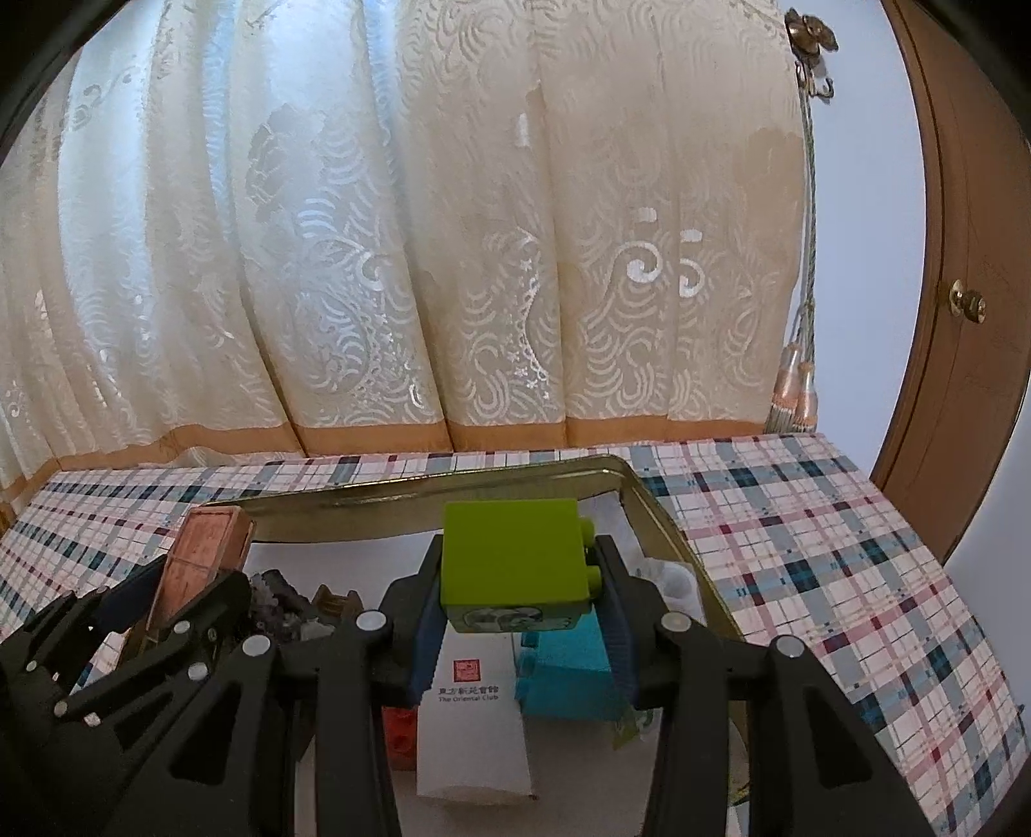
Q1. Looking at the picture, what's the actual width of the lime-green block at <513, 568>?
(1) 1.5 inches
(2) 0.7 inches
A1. 1

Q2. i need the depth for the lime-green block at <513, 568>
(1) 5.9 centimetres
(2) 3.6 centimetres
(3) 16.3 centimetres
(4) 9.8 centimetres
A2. 4

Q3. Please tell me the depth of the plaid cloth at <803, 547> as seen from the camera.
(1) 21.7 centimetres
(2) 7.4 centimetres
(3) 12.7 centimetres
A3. 1

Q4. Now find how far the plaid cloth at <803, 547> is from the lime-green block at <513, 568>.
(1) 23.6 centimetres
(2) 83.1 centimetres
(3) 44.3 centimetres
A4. 1

